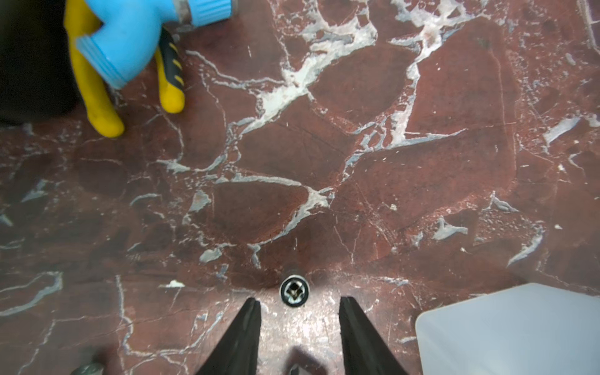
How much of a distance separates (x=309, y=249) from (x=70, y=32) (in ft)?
0.576

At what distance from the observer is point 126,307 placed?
0.125m

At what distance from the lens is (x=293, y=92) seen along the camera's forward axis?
5.43 inches

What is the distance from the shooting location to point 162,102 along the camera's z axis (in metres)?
0.117

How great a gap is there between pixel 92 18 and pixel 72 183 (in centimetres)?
8.9

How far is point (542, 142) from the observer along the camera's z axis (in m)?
0.152

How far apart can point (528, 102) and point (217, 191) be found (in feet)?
0.745

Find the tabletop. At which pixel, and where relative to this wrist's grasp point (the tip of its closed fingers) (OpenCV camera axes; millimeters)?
(421,146), offset (84, -77, 49)

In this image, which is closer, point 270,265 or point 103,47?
point 103,47

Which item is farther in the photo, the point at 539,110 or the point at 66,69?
the point at 539,110

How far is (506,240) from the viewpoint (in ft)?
0.482

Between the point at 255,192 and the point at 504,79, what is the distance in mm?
193

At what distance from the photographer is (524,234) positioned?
0.487ft

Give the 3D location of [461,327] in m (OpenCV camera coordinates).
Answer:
(0.108, 0.087, 0.139)

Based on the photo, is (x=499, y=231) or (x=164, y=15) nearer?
(x=164, y=15)

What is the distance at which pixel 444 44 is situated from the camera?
0.148 metres

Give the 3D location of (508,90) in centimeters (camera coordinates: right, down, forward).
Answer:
(15.2, -6.6, 15.1)

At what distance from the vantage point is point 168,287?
12.7 cm
